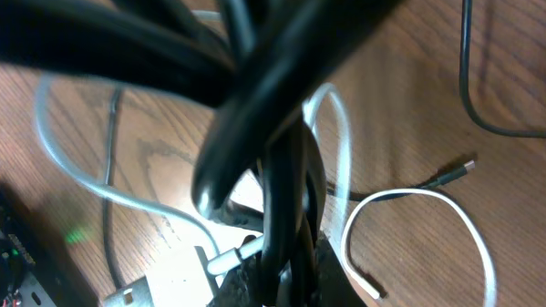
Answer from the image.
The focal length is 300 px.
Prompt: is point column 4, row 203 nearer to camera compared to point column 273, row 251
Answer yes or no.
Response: No

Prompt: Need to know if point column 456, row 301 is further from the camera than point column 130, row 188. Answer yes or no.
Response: No

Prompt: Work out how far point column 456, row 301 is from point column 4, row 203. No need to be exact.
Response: 48 cm

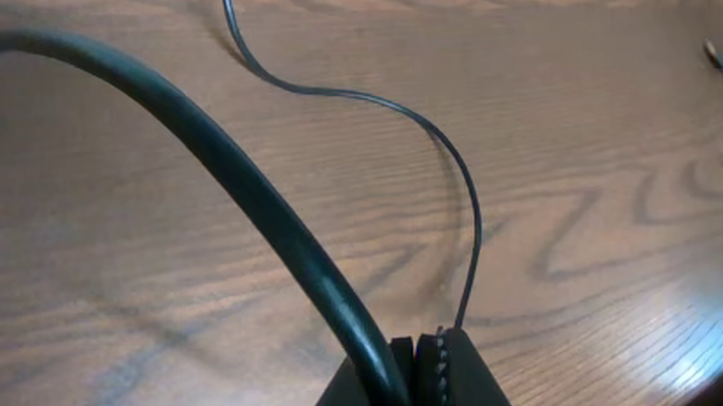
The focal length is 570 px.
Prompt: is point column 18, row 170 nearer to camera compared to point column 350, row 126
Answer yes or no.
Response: Yes

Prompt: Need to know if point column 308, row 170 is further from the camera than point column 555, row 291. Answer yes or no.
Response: No

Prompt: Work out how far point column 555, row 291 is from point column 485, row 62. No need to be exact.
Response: 19 cm

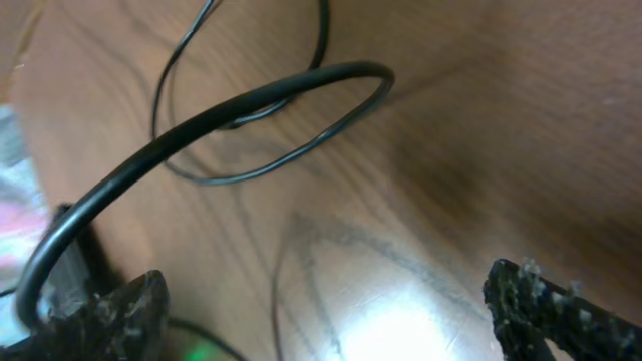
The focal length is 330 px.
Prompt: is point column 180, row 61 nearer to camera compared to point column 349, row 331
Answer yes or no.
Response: No

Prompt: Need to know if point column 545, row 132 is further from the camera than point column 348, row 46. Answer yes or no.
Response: No

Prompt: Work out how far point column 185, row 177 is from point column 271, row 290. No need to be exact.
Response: 12 cm

